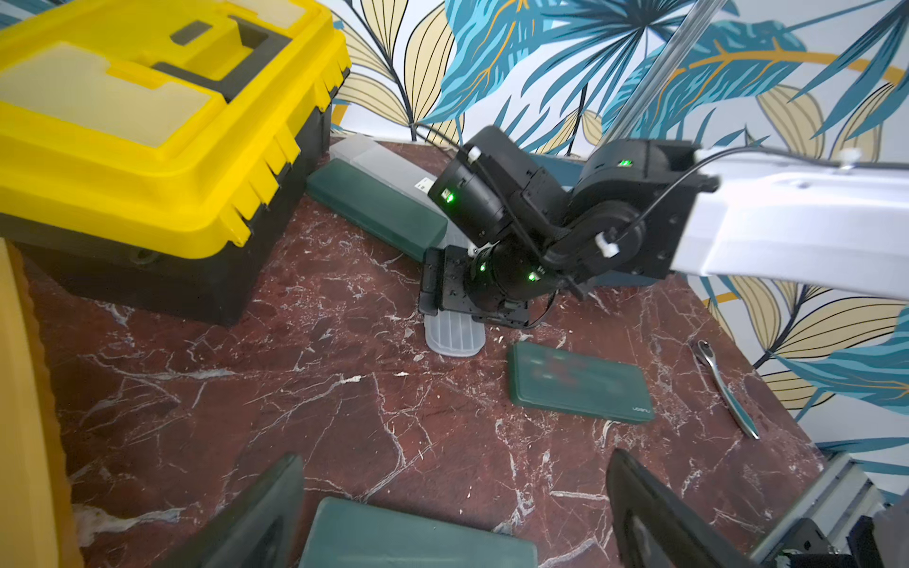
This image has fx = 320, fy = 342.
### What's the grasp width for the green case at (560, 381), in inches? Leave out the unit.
2.9

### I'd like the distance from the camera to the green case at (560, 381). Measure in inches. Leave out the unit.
15.7

